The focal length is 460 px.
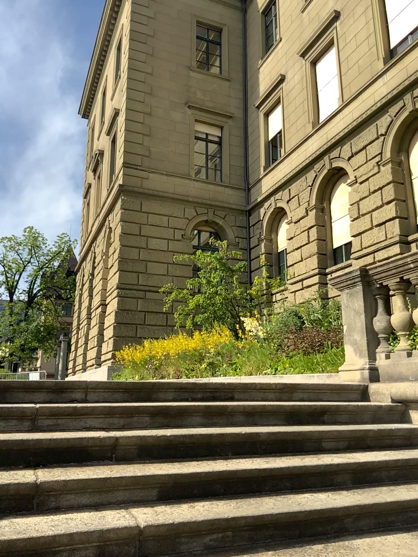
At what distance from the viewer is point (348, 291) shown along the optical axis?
462cm

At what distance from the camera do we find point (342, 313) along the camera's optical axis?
4711 millimetres

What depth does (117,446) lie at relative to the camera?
255cm

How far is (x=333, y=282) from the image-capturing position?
4824mm

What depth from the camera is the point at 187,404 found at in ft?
10.2

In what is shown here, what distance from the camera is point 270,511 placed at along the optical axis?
217cm

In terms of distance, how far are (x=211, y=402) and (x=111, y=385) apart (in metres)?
0.71

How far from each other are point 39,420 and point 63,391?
38 centimetres

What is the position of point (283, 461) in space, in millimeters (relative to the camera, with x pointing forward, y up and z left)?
(2703, -1102, -437)

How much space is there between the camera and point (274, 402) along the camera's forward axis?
11.2 ft

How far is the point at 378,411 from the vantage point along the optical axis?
3.61m

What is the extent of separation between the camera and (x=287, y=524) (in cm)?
220

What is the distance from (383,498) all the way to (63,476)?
1.61m

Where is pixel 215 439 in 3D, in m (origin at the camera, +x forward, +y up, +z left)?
(2.80, -1.01, -0.04)

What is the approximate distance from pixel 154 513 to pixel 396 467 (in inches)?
62.7

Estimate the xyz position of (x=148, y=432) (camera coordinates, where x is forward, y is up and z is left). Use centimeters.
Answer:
(264, -91, 34)
